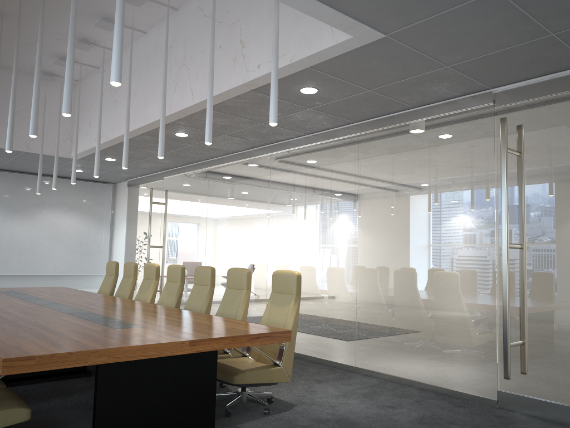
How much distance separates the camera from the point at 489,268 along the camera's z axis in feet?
18.0

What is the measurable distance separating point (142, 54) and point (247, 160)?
2550mm

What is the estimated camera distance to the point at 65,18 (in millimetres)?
7309

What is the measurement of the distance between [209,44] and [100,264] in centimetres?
890

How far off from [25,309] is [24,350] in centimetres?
264

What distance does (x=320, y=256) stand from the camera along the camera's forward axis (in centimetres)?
749

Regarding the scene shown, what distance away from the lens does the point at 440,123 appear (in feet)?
20.0

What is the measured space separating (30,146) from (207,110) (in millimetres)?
6332

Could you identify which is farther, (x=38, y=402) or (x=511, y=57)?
(x=38, y=402)

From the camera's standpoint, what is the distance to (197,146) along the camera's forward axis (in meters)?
8.88

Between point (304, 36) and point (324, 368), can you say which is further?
point (324, 368)

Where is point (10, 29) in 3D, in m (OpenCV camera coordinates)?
(-4.31, -2.89, 7.74)

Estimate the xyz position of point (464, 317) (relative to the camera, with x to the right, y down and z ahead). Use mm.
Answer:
(2056, 1189, 5654)

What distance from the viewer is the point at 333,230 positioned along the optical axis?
7319 mm

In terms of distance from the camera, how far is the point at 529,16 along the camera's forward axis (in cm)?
394

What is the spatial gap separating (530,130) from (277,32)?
2998mm

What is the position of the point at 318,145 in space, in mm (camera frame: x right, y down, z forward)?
(518, -1075, 7720)

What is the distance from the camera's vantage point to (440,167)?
604 cm

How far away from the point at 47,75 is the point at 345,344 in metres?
7.49

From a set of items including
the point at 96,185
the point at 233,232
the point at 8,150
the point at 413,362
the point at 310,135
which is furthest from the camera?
the point at 96,185

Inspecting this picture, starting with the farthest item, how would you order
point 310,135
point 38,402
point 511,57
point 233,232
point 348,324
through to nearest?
point 233,232 > point 310,135 > point 348,324 > point 38,402 > point 511,57

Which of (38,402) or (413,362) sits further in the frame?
(413,362)

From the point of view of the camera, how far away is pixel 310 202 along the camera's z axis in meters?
7.75
